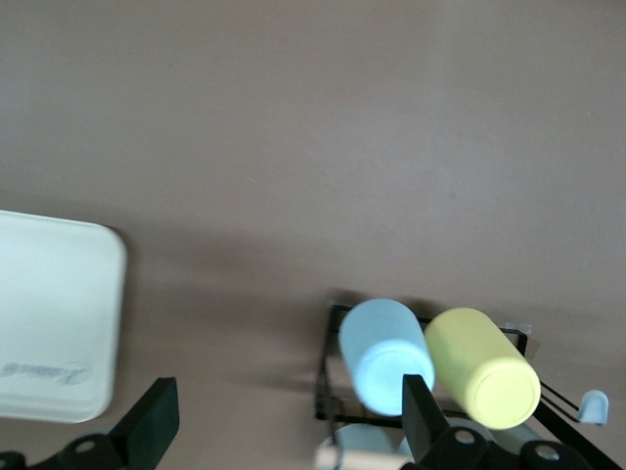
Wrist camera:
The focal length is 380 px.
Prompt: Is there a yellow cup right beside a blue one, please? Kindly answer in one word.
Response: Yes

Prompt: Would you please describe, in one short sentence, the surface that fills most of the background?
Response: It is a smooth, plain greyish-brown surface.

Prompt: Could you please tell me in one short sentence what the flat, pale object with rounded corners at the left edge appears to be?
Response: It appears to be a white plastic tray or lid.

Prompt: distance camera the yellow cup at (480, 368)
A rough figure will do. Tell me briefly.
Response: About 0.27 metres.

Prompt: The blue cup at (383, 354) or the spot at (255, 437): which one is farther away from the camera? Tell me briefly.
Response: The spot at (255, 437) lies farther out.

